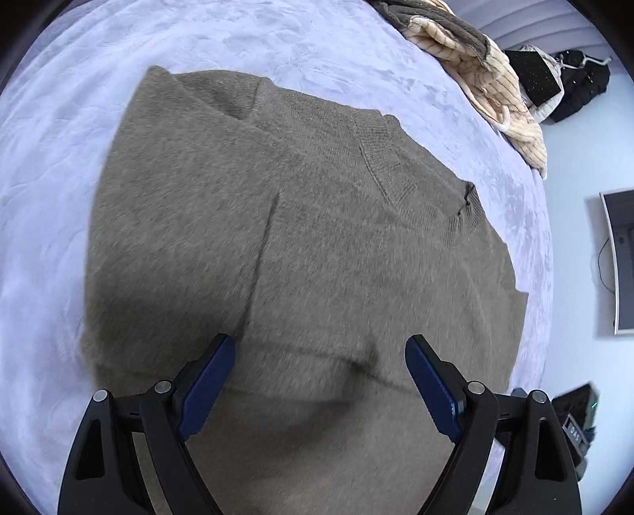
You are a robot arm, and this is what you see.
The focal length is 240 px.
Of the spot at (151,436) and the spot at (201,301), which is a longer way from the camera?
The spot at (201,301)
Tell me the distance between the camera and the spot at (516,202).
Approx. 33 centimetres
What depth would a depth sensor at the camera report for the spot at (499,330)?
Approx. 25 centimetres
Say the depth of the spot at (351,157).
Approx. 16 centimetres
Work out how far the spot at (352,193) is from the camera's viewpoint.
Approx. 16 centimetres
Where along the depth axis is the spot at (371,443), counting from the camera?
Approx. 14 centimetres
